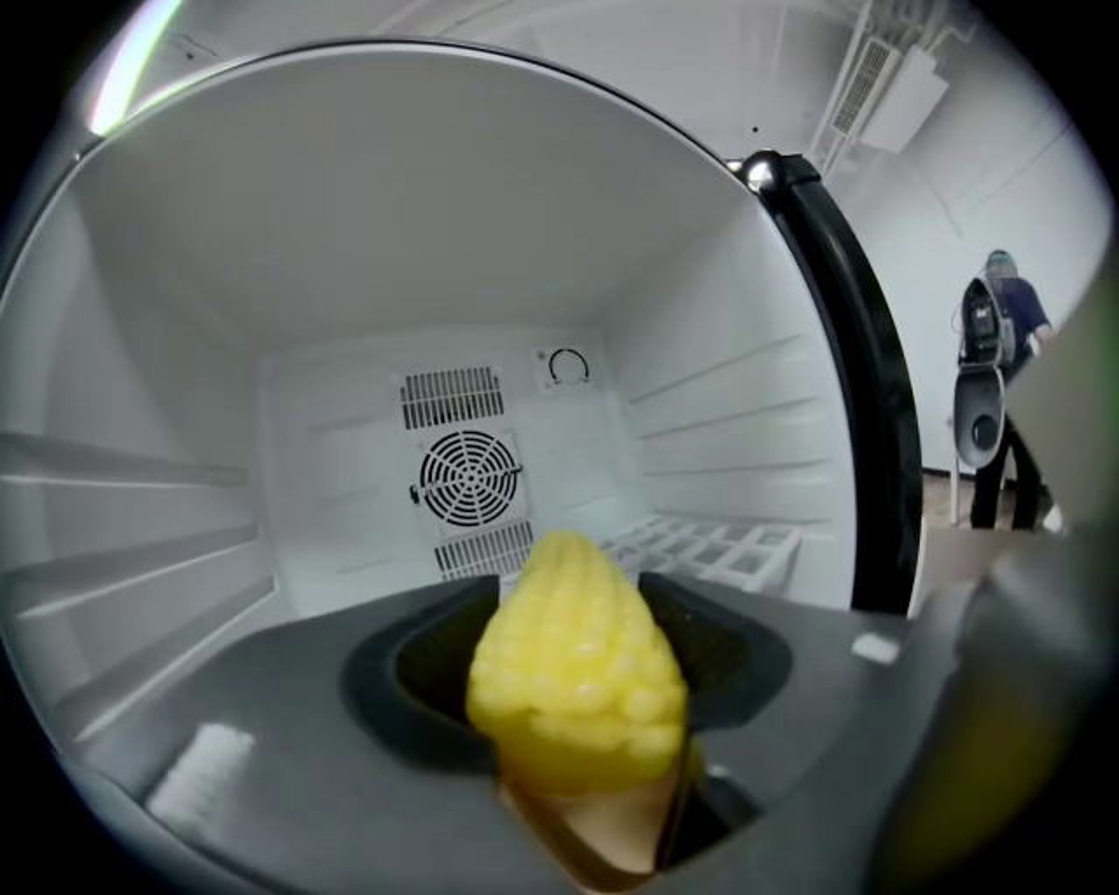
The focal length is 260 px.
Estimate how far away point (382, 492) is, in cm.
19.1
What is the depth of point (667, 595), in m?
0.09
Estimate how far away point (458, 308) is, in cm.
20.2
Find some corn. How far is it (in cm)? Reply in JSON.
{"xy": [572, 673], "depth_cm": 6.7}
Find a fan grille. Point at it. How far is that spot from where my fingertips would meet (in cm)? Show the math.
Where the fingertips would meet: pixel (582, 566), depth ≈ 11.0 cm
Fan grille: pixel (467, 476), depth ≈ 22.1 cm
Ahead = object depth − fingertip depth = 22.1 − 11.0 = 11.1 cm
Right of the fingertips ≈ -9.3 cm
Down from the fingertips ≈ -2.6 cm
Distance = √(ahead² + right² + down²) = √(11.1² + (-9.3)² + (-2.6)²) = 14.7 cm
